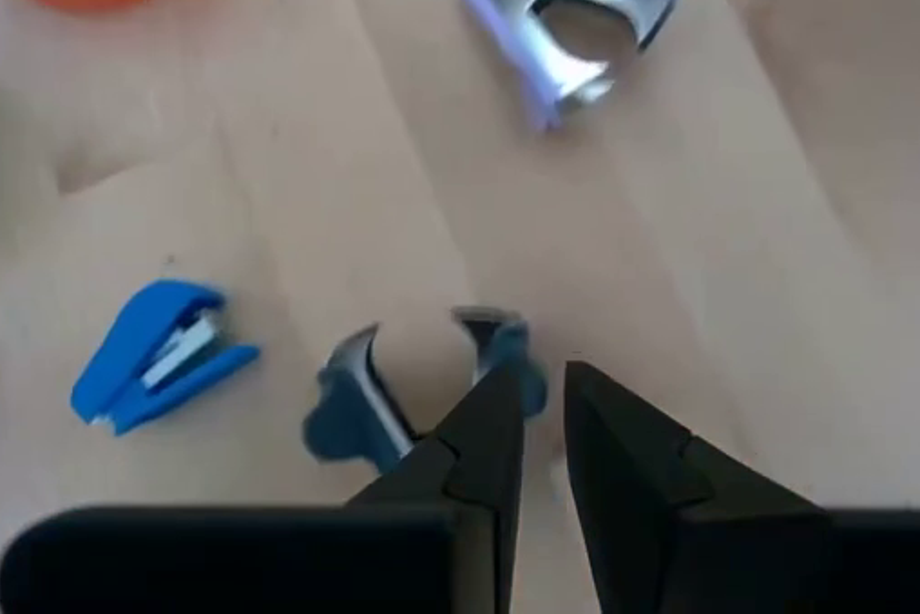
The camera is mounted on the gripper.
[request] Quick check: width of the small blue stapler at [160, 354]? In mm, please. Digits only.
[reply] 25
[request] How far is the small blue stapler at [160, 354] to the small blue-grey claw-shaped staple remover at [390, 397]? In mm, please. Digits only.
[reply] 56
